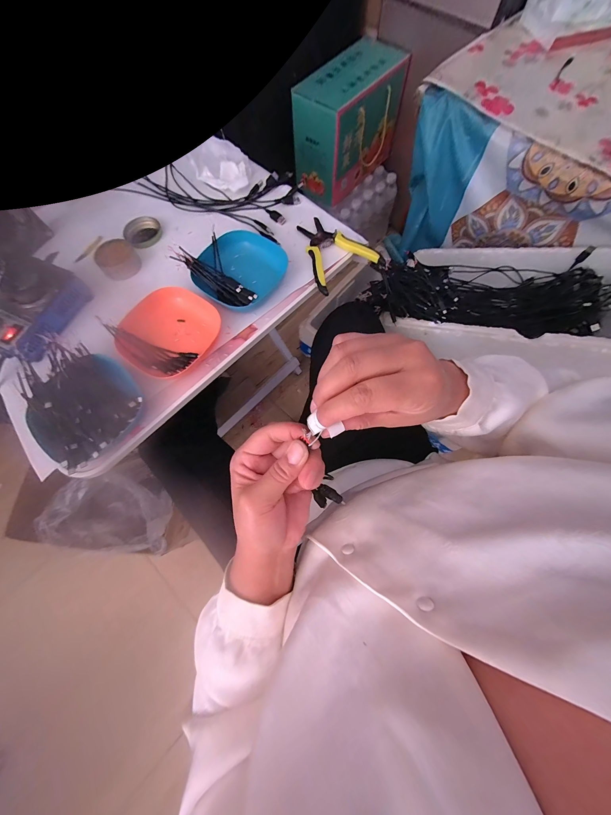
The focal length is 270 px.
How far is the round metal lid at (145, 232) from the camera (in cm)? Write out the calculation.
Endpoints: (122, 232), (162, 232)
Physical span ≈ 7.3 cm
Span in pixels = 162 - 122 = 40 px
Depth = focal length × physical span / span in pixels = 270 × 7.3 / 40 = 49.3 cm
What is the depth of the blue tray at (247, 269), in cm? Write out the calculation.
Endpoints: (265, 237), (215, 301)
Physical span ≈ 13.4 cm
Span in pixels = √((265 - 215)² + (301 - 237)²) = 81 px
Depth = focal length × physical span / span in pixels = 270 × 13.4 / 81 = 44.7 cm
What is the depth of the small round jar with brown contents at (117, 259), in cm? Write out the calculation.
Endpoints: (102, 242), (133, 276)
Physical span ≈ 8.1 cm
Span in pixels = √((133 - 102)² + (276 - 242)²) = 46 px
Depth = focal length × physical span / span in pixels = 270 × 8.1 / 46 = 47.5 cm
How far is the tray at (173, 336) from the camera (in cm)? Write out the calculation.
Endpoints: (132, 365), (205, 299)
Physical span ≈ 14.8 cm
Span in pixels = √((205 - 132)² + (365 - 299)²) = 98 px
Depth = focal length × physical span / span in pixels = 270 × 14.8 / 98 = 40.8 cm
